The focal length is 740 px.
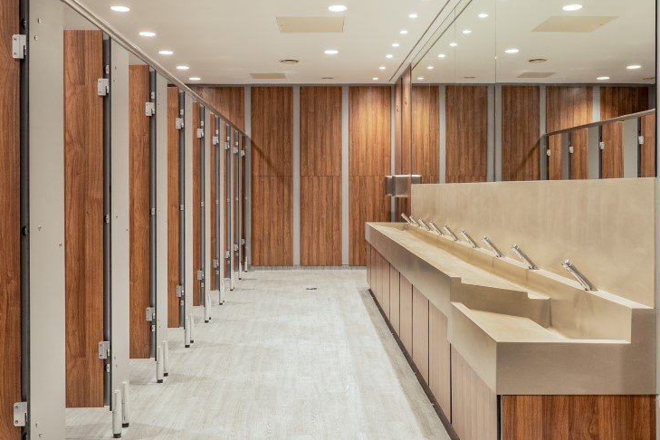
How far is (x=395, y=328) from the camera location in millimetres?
6289

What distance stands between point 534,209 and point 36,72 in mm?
2768

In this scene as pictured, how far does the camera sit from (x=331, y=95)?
11651 mm

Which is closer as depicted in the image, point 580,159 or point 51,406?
point 51,406

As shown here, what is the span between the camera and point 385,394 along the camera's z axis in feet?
15.0

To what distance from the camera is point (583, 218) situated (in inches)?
138

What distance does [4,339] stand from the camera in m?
2.85

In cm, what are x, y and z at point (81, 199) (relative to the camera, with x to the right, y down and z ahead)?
(-131, -11, 389)

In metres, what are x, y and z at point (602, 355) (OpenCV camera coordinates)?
(1.02, 0.50, 2.77)

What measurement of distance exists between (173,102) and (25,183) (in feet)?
10.3

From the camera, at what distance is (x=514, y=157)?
452cm

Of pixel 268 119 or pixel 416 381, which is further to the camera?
pixel 268 119

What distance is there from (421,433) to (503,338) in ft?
3.90

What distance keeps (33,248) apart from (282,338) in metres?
3.67

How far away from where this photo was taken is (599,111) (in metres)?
3.28

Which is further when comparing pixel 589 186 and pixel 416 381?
pixel 416 381

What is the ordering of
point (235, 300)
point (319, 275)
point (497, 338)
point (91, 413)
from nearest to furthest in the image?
point (497, 338) < point (91, 413) < point (235, 300) < point (319, 275)

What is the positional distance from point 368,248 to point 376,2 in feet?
10.8

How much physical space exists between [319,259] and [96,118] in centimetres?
808

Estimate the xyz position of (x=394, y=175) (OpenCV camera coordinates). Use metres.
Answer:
(0.95, -0.67, 10.91)

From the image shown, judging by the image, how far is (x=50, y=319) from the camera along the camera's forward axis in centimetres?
298

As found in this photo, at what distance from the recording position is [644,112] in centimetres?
289

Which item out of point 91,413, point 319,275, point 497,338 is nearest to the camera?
point 497,338
